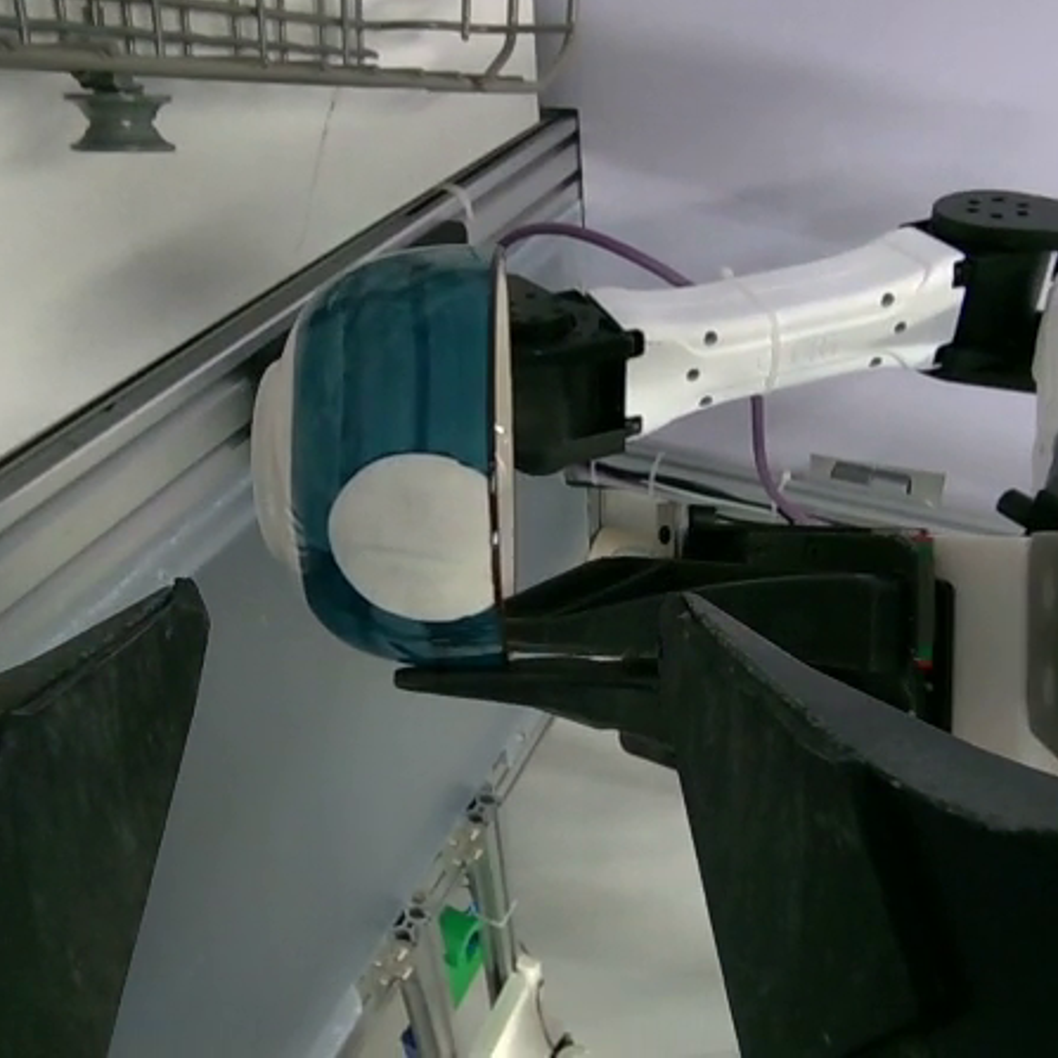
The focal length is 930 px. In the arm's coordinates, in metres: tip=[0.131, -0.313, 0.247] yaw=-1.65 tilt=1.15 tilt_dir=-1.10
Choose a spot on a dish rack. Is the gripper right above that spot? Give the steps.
Dish rack: pixel (114, 5)
Where the gripper would land: left of the picture
Gap right in the picture ≈ 0.160 m
Gap up in the picture ≈ 0.113 m
Picture right, in the arm's axes = (cos(yaw), sin(yaw)) = (cos(-1.65), sin(-1.65)) = (-0.079, -0.997)
Picture up, in the arm's axes = (-sin(yaw), cos(yaw)) = (0.997, -0.079)
Move = gap right * picture right + gap up * picture up = 0.160 * (-0.079, -0.997) + 0.113 * (0.997, -0.079) = (0.100, -0.168) m
Target = tip + move = (0.131, -0.313) + (0.100, -0.168) = (0.231, -0.481) m
Distance to move = sqrt(0.100^2 + (-0.168)^2) = 0.196 m
Lined up (within 0.02 m)? 0.196 >= 0.02, so no
